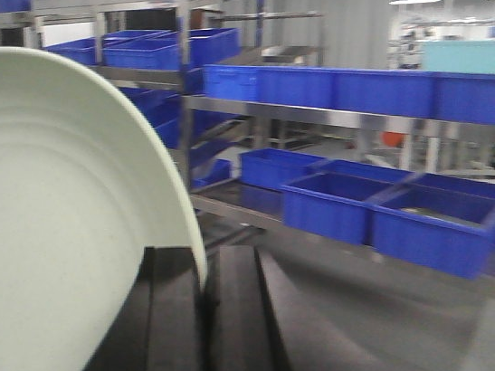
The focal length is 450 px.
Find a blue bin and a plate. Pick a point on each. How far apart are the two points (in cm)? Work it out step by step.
Blue bin: pixel (325, 204), depth ≈ 173.0 cm
Plate: pixel (47, 184), depth ≈ 17.1 cm
Offset in the image plane ≈ 55.3 cm
Depth offset = 173.0 − 17.1 = 155.9 cm
Distance = √(offset in the image plane² + depth offset²) = √(55.3² + 155.9²) = 165.4 cm
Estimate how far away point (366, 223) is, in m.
1.66
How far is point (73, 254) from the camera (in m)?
0.16
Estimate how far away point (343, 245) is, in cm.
172.7
